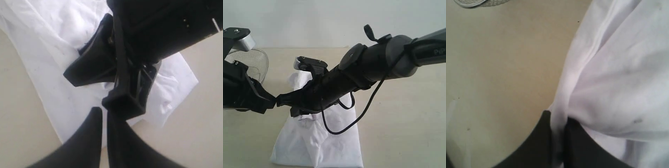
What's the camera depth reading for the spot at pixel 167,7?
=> about 0.142 m
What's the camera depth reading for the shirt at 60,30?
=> about 0.307 m
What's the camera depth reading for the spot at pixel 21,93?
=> about 0.285 m
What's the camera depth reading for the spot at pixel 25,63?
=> about 0.293 m
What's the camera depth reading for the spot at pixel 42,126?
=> about 0.283 m
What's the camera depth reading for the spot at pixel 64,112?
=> about 0.292 m
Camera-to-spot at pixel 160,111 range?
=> about 0.327 m
